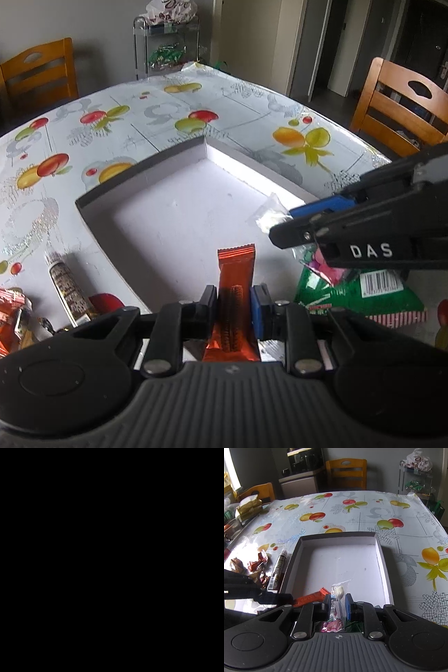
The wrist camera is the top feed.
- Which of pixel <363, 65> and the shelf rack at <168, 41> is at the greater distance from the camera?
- Pixel <363, 65>
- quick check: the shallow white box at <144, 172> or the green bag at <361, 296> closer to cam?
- The green bag
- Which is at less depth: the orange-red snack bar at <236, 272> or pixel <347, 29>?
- The orange-red snack bar at <236, 272>
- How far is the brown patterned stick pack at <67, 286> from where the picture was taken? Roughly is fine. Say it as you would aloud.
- Twenty centimetres
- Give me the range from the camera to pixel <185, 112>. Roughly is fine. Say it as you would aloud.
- Forty-five centimetres
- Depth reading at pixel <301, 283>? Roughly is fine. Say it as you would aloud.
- Nineteen centimetres
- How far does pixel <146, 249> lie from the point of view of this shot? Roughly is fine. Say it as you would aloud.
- Twenty-five centimetres
